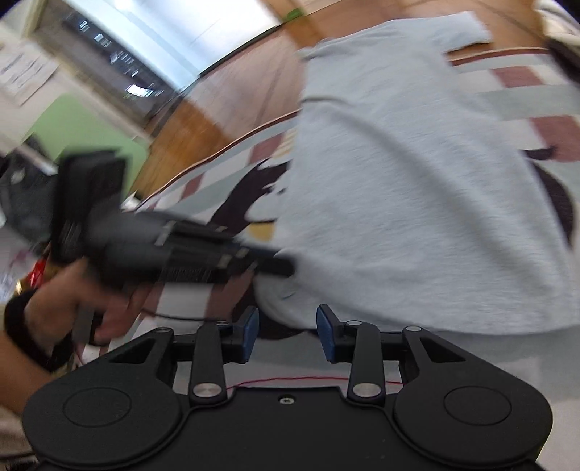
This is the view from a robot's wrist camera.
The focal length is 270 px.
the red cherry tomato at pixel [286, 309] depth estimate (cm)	not in this picture
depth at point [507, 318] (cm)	13.3
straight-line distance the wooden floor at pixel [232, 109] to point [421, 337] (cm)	76.9
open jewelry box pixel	can't see any open jewelry box
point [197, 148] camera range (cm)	68.6
